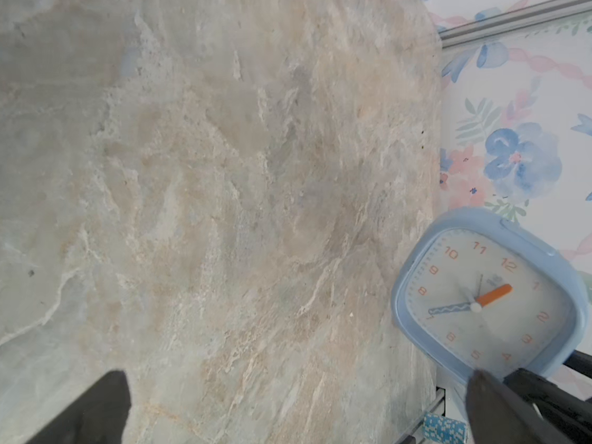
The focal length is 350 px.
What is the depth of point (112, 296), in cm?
19.7
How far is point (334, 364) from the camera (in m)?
0.390
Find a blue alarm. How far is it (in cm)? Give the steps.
Location: (487, 297)
Opposite edges: (445, 368), (536, 237)
Apparent size = sqrt((536 - 445)**2 + (368 - 237)**2) = 160 px
Actual size ~ 9.3 cm
Distance = focal length * actual size / apparent size = 350 * 9.3 / 160 = 20.3 cm
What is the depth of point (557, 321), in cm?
18.5
